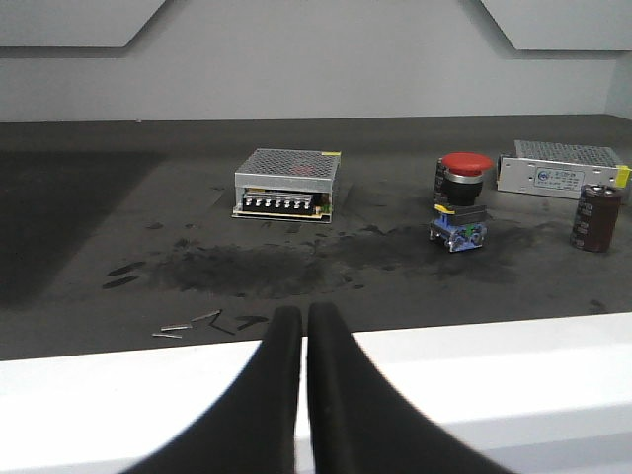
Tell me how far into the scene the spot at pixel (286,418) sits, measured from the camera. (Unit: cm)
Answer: 7.2 cm
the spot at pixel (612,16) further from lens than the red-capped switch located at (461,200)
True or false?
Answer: true
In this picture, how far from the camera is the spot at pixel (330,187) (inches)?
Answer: 18.1 in
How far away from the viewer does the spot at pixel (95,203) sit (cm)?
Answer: 50.8 cm
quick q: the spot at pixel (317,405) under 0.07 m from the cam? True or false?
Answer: false
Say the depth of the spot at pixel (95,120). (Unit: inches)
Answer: 36.0 in
